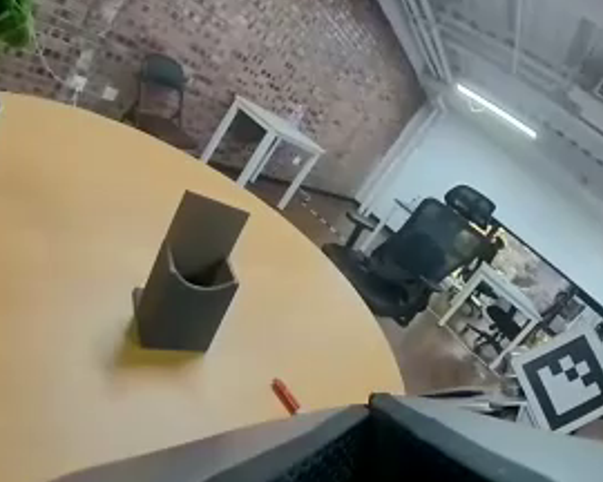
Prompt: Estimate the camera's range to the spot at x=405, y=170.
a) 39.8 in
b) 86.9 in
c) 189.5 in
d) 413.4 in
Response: c

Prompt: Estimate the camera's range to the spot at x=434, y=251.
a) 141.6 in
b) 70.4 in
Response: b

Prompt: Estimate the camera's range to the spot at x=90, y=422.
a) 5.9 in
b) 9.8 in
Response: b

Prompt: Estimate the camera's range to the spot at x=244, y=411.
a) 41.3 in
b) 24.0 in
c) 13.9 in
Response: c

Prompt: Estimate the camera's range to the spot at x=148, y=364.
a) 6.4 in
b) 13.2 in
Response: b

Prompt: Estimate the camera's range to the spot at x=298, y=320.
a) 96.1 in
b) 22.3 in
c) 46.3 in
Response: b

